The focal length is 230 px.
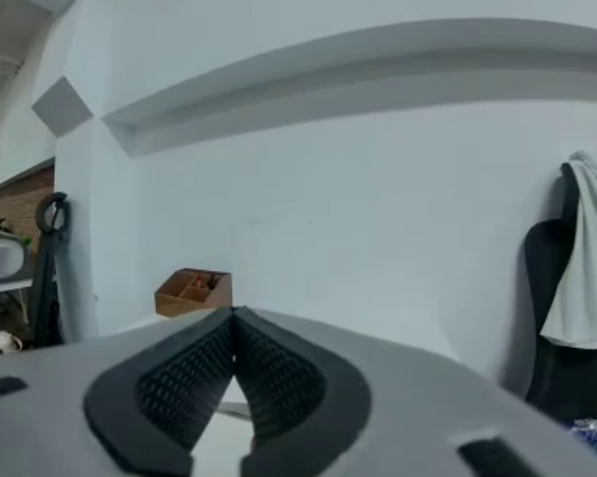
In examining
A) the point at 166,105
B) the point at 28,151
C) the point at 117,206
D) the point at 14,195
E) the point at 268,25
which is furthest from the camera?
the point at 14,195

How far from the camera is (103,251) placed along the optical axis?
69.9cm

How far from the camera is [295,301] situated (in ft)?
2.38

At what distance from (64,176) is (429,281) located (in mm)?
1390

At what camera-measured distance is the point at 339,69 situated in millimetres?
589

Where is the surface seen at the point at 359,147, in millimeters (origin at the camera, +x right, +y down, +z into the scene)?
(173, -240, 620)

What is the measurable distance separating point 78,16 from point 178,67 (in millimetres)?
625

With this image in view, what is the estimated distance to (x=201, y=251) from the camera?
0.77 meters

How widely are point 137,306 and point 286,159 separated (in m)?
0.88

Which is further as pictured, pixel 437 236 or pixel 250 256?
pixel 250 256

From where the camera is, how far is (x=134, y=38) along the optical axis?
1.782 ft

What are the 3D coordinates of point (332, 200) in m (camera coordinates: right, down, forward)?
(0.096, -0.103, 0.657)

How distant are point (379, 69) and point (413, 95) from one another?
0.12m

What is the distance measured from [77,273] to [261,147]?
89.0cm

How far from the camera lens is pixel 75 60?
454 mm

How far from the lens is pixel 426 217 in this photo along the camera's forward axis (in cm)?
61.4

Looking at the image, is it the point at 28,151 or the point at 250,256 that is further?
the point at 28,151

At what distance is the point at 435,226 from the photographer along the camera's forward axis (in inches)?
24.13

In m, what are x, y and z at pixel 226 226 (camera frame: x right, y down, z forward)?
(-0.230, -0.035, 0.738)

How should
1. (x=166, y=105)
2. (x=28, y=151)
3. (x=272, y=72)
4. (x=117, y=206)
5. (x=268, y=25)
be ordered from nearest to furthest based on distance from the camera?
(x=268, y=25), (x=272, y=72), (x=166, y=105), (x=117, y=206), (x=28, y=151)

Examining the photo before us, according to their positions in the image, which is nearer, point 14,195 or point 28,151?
point 28,151

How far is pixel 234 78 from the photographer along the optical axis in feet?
1.88

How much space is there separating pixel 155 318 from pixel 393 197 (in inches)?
29.86
